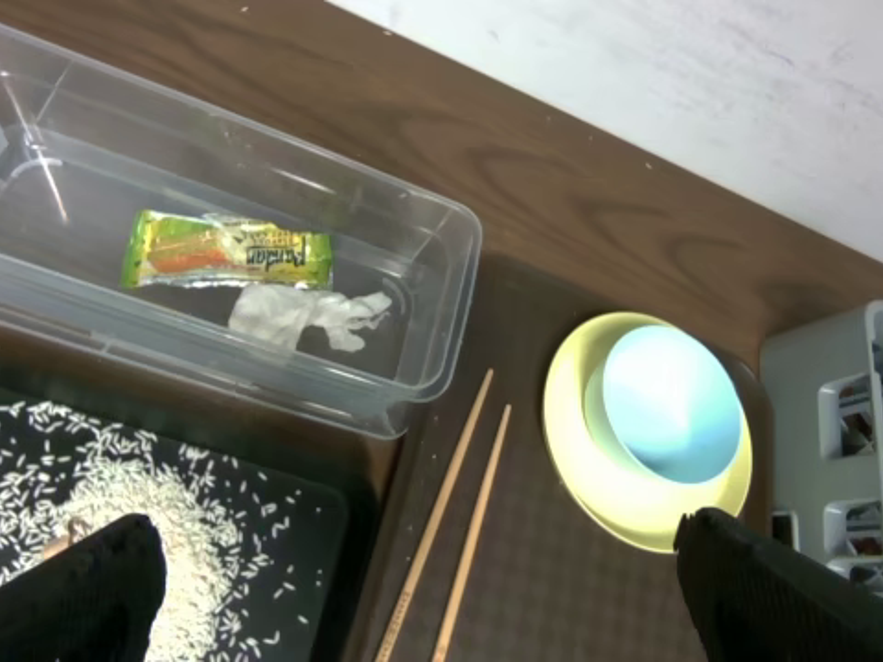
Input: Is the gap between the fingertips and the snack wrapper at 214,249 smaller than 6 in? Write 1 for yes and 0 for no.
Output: 0
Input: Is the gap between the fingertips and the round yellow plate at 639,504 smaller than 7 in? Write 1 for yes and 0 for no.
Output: 0
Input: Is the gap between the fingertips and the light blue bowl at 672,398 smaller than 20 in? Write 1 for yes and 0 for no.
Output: 1
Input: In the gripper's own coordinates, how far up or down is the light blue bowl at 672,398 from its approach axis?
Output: down 7.3 in
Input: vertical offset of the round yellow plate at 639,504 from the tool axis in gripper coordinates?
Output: down 9.6 in
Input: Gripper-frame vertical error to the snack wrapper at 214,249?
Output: down 2.2 in
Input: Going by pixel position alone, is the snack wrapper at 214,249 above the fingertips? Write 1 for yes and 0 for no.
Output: 1
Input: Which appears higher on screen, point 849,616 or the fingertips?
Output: the fingertips
